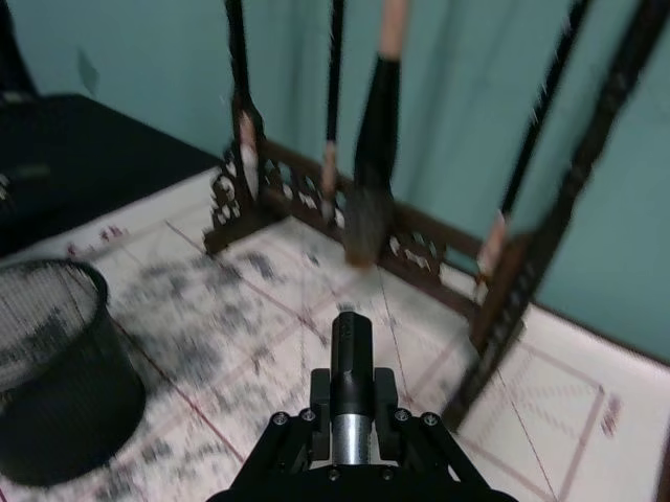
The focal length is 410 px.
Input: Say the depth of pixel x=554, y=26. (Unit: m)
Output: Approx. 0.265 m.
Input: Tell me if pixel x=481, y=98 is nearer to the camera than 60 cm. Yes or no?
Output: Yes.
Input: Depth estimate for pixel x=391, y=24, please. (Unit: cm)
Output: Approx. 19.3 cm.
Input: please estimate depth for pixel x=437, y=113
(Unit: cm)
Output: Approx. 34.1 cm.
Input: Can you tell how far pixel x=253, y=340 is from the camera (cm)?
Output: Approx. 30.8 cm.
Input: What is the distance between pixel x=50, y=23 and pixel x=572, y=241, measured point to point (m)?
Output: Approx. 0.802 m.
